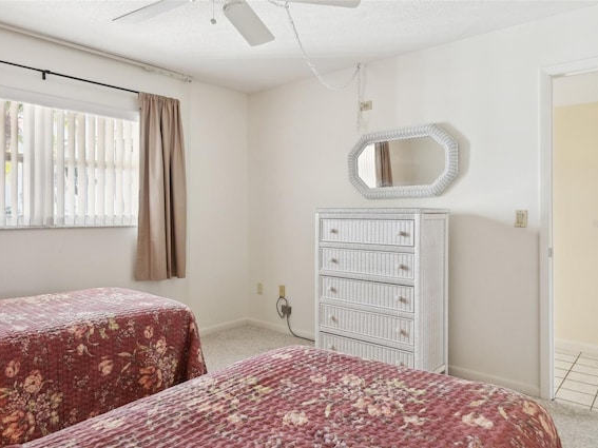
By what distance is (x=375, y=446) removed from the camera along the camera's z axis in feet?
2.89

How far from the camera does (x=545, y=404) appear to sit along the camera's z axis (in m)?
2.59

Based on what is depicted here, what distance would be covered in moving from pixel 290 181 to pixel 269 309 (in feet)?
4.23

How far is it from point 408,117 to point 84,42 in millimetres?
2452

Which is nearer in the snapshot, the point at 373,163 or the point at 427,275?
the point at 427,275

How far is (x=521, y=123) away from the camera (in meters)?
2.74

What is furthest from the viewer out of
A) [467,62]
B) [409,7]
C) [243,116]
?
[243,116]

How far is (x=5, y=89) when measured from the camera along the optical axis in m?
2.78

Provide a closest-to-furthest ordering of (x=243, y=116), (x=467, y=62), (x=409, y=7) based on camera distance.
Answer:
(x=409, y=7), (x=467, y=62), (x=243, y=116)

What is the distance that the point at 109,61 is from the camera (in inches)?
131

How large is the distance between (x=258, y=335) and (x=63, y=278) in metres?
1.76

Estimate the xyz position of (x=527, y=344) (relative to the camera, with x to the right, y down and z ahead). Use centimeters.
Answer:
(146, 77, 272)

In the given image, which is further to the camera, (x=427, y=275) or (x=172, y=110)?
(x=172, y=110)

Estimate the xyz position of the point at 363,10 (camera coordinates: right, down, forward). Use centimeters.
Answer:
(38, -128, 253)

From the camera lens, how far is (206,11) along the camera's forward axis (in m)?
2.53

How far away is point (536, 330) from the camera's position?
106 inches

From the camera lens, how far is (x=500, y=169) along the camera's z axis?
2824 mm

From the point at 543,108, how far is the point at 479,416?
2313mm

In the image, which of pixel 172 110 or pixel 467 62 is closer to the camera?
pixel 467 62

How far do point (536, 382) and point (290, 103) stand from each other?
117 inches

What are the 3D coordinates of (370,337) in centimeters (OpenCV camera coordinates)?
(48, 76, 284)

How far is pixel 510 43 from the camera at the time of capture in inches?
110

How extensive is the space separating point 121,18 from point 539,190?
101 inches
